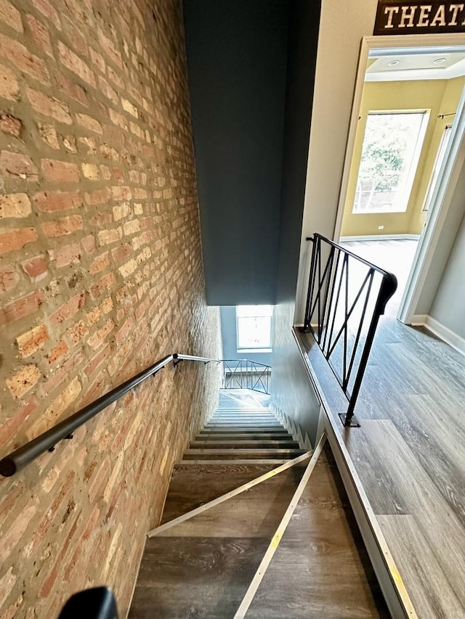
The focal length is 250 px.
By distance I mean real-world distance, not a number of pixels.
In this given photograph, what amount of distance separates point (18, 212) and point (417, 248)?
2.87 meters

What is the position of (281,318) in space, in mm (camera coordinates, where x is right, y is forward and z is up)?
(695, 3578, -134)

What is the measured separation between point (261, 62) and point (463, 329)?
3245 millimetres

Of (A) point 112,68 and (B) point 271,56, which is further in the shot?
(B) point 271,56

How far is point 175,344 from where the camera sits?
2090 mm

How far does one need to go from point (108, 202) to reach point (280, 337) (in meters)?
3.16

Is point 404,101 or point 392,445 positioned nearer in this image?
point 392,445

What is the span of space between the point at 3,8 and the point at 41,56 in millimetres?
106

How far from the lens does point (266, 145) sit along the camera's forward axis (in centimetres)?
304

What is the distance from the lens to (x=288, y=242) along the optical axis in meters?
2.94

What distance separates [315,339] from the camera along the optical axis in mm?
2412

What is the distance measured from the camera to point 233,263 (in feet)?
12.6

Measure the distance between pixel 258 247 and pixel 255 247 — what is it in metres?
0.04

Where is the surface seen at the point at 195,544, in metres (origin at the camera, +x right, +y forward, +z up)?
(-0.18, 1.26, -1.17)

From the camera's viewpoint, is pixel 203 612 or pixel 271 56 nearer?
pixel 203 612

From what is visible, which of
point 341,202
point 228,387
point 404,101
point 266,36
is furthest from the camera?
point 228,387

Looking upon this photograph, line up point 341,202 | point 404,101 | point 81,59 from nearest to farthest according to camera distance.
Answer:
point 81,59 < point 341,202 < point 404,101

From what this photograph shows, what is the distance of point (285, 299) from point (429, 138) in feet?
18.2

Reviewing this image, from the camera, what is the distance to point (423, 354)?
6.90 feet

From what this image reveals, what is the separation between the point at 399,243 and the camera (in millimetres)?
5836

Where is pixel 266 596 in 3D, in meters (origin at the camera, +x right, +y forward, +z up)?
(0.14, 1.04, -1.18)

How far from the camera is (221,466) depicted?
1.79 m

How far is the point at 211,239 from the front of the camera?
3.65 metres
